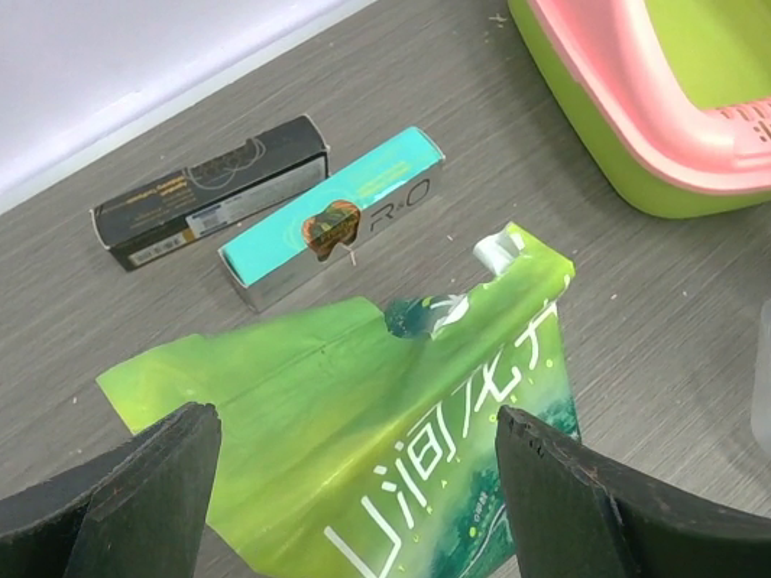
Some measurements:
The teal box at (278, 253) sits 16 in from the camera.
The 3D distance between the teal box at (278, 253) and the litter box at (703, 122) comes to 12 in.
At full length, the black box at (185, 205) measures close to 7 in.
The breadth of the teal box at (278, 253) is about 2 in.
